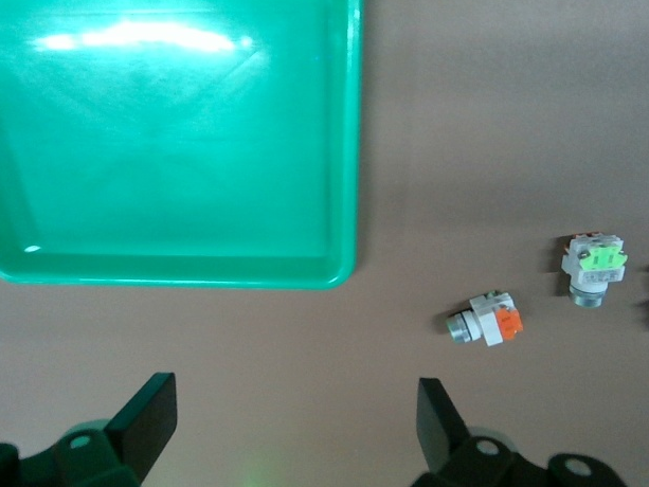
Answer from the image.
- If I'm looking through this camera, how far away is the spot at pixel <5, 236>?
A. 7.3 inches B. 14.7 inches
- B. 14.7 inches
- What's the length of the vector from the spot at pixel <327, 301> to the spot at pixel <253, 343>?
A. 1.2 inches B. 2.1 inches C. 3.7 inches
- C. 3.7 inches
- Check which of the spot at pixel <556, 249> and the spot at pixel <371, 448> is farther from the camera.
A. the spot at pixel <556, 249> B. the spot at pixel <371, 448>
- B. the spot at pixel <371, 448>
- What's the z-distance of the spot at pixel <327, 301> from the camera?
A. 5.4 inches B. 15.7 inches C. 9.2 inches
- B. 15.7 inches
- Work out how far the spot at pixel <371, 448> is from the spot at pixel <556, 249>.
A. 12.2 inches B. 8.5 inches
- A. 12.2 inches
